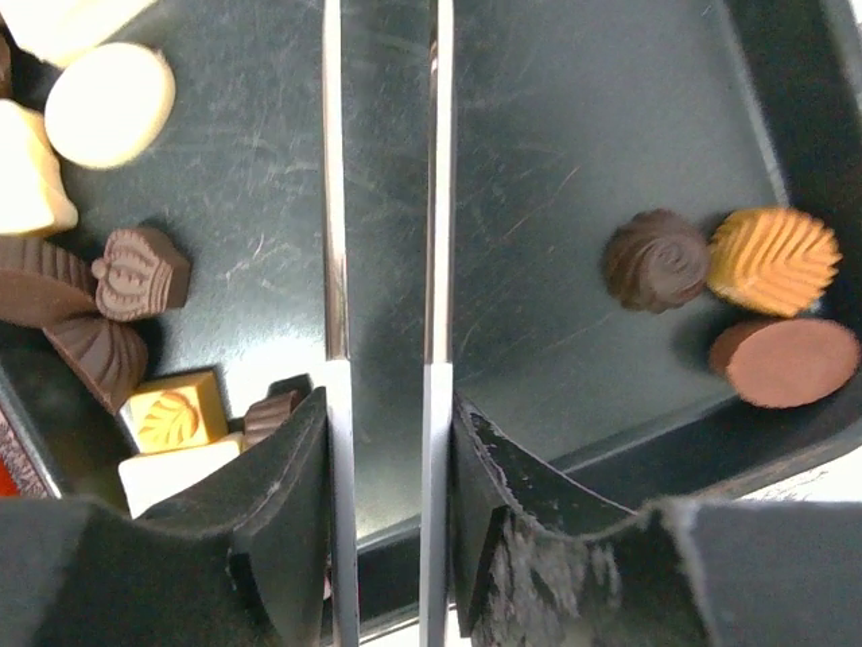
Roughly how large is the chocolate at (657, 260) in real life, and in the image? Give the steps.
True size ≈ 2.7 cm
Opposite edges: (604, 260), (707, 260)
Size in pixels = 707 - 604 = 103 px
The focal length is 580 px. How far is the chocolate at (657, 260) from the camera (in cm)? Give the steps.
Distance from the camera = focal length × true size / size in pixels = 580 × 2.7 / 103 = 15.2 cm
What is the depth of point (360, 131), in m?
0.167
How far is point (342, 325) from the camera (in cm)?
11.9
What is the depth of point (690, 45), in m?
0.161
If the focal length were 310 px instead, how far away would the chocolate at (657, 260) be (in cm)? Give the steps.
Distance from the camera = focal length × true size / size in pixels = 310 × 2.7 / 103 = 8.1 cm
